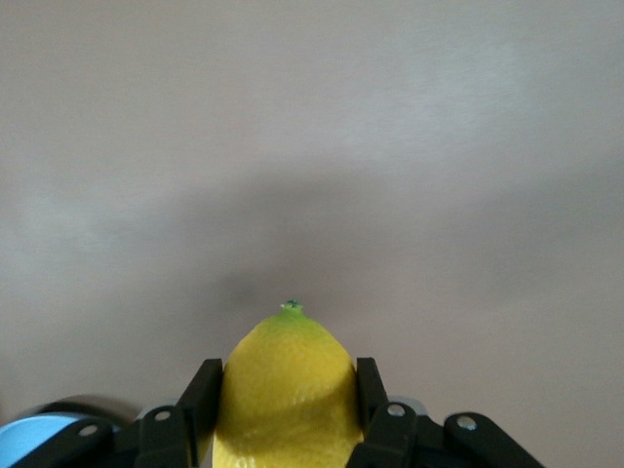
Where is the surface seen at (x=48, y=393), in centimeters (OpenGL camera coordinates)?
(-26.4, -15.7, -37.1)

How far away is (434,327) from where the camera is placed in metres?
0.32

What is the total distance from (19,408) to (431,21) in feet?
1.69

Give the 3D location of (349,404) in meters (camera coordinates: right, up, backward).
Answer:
(0.013, -0.060, -0.135)

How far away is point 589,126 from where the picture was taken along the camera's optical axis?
10.96 inches

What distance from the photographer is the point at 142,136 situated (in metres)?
0.31

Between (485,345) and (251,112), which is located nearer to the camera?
(251,112)

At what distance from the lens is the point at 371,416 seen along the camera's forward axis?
0.12 m

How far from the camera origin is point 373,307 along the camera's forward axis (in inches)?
12.70

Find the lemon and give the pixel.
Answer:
[285,381]

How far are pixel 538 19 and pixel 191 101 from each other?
0.27m

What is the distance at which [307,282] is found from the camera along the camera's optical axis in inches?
12.74

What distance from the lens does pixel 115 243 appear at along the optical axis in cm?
33.2

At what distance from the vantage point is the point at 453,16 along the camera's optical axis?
271mm

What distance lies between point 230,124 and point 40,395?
330 millimetres

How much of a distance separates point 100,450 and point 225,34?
28.4 centimetres

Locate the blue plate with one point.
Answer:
[30, 445]

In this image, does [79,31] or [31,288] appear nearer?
[79,31]
